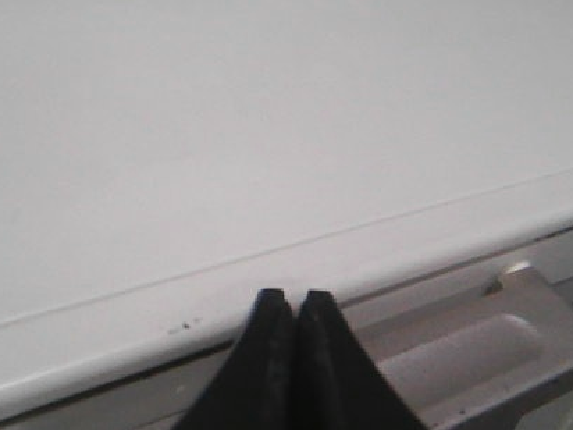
what is distance of pixel (3,320) to the camera
Measure in centimeters.
11.8 cm

For my depth test, please say which of pixel (232,141) and pixel (27,272) is the farther object.
pixel (232,141)

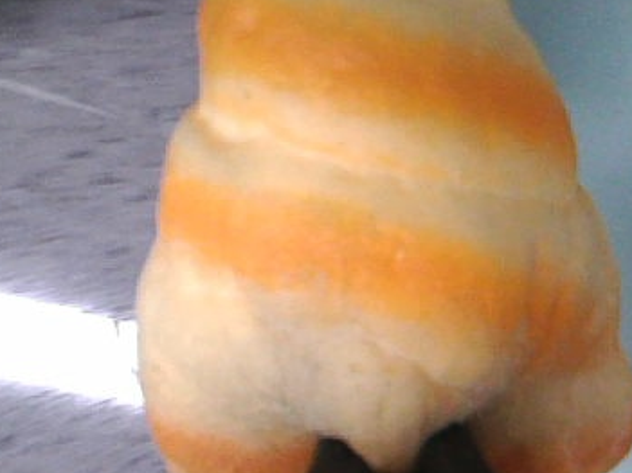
what is distance of pixel (487,105) to the camera
Measure in centimeters.
10.6 cm

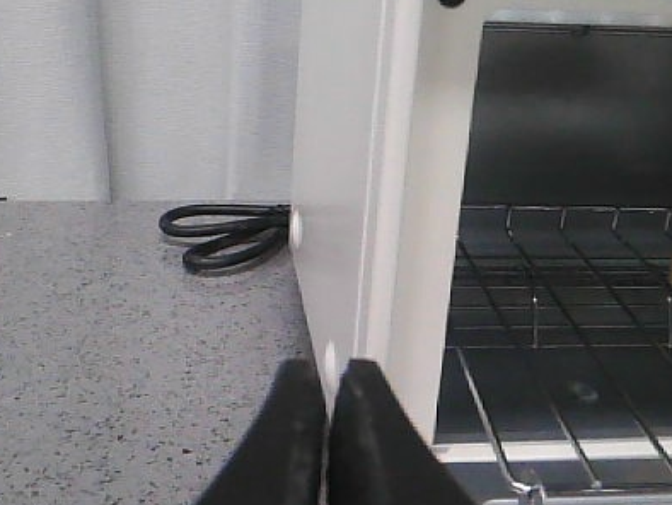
what is distance of pixel (251,302) to the camera
Measure in centimeters.
46.1 cm

